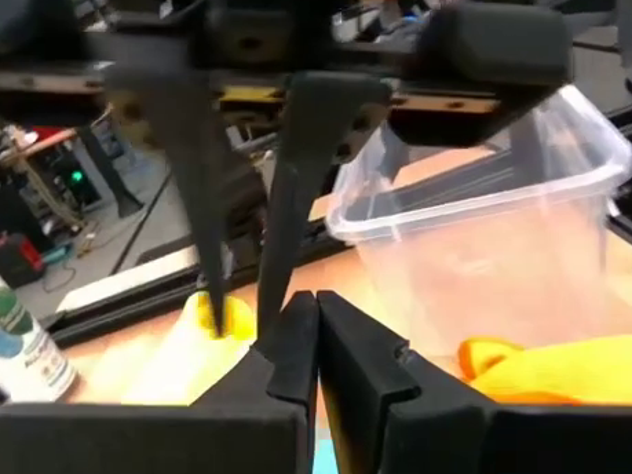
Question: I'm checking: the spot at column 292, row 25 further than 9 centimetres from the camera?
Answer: Yes.

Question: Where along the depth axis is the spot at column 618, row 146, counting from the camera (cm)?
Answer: 27.6 centimetres.

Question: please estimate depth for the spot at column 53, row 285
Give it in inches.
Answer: 124.3 inches.

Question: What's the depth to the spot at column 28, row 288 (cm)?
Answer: 328.4 centimetres.

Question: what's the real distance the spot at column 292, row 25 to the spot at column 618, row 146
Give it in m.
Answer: 0.237 metres.

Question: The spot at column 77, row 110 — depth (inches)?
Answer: 5.5 inches.

